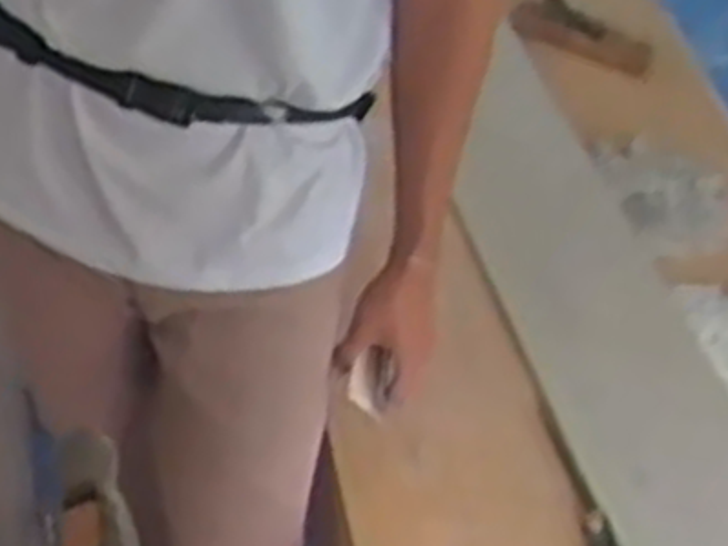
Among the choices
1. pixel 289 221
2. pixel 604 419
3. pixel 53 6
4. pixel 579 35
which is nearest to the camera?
pixel 53 6

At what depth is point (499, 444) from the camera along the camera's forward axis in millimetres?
1305

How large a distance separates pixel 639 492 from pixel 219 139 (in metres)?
0.550

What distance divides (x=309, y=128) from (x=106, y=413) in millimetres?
414

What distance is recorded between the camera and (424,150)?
120.2 centimetres

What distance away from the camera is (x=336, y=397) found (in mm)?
1253

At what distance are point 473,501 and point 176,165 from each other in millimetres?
448

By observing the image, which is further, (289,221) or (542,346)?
(542,346)

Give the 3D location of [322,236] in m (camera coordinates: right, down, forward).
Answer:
(-0.035, -0.030, 1.118)

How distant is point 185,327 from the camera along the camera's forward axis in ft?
3.737

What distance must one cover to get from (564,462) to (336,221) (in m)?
0.360

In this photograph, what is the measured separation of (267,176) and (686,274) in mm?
654

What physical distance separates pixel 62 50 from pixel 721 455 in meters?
0.751

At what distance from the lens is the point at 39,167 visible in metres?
1.046

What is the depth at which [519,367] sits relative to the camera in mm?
1368

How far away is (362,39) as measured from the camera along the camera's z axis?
3.747 ft

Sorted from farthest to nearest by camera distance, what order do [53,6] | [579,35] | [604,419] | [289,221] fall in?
[579,35], [604,419], [289,221], [53,6]

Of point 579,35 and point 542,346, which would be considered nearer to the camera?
point 542,346

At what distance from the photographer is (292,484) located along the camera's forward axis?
1.302 meters

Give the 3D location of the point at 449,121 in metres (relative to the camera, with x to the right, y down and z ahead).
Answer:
(0.075, -0.134, 1.189)

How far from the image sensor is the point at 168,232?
1.071 metres

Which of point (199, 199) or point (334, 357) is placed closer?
point (199, 199)

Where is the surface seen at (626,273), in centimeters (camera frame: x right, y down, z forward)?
(30.2, 0.0, 156.7)
